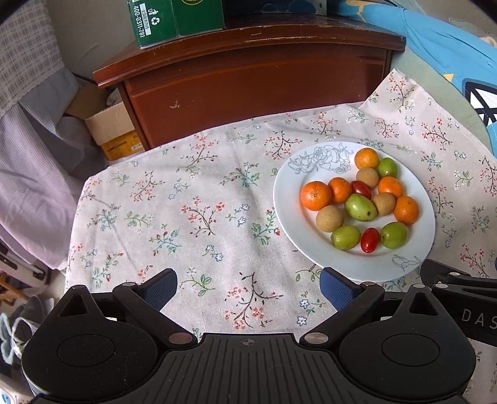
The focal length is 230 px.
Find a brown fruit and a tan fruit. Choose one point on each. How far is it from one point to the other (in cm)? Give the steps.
Brown fruit: at (330, 218), depth ~ 22.1 cm
Tan fruit: at (384, 202), depth ~ 22.6 cm
Offset in the image plane ~ 7.1 cm
Depth offset = 22.6 - 22.1 = 0.5 cm
Distance = sqrt(offset in the image plane**2 + depth offset**2) = sqrt(7.1**2 + 0.5**2) = 7.1 cm
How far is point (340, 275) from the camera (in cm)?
12.2
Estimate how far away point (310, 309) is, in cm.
19.6
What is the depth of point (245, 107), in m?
0.341
